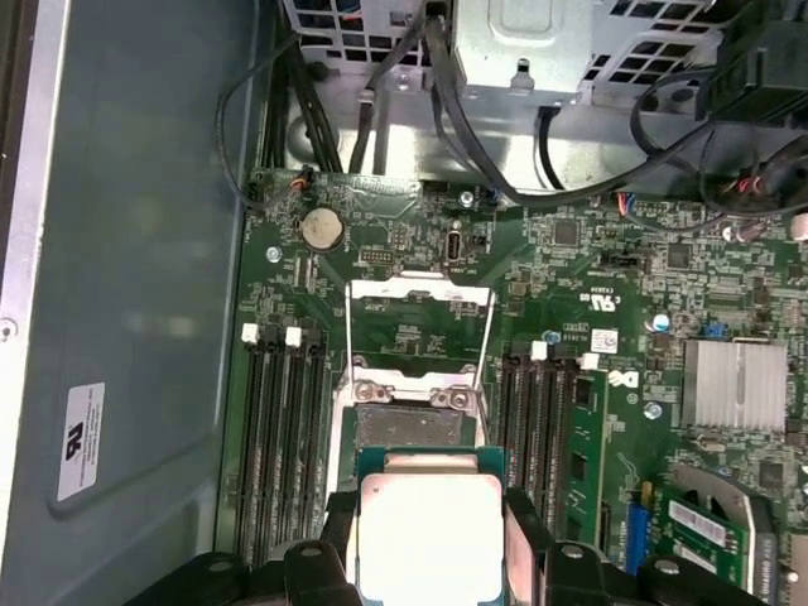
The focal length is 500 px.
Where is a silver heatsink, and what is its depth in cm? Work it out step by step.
Pixel: (734, 379)
Endpoints: (685, 381), (785, 388)
Size in pixels = √((785 − 685)² + (388 − 381)²) = 100 px
True size ≈ 4.6 cm
Depth = focal length × true size ÷ size in pixels = 500 × 4.6 ÷ 100 = 23.0 cm
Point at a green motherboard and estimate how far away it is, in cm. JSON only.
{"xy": [599, 322], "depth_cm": 25.1}
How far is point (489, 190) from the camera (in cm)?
23.8
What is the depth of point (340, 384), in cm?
24.6
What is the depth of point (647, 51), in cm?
23.4
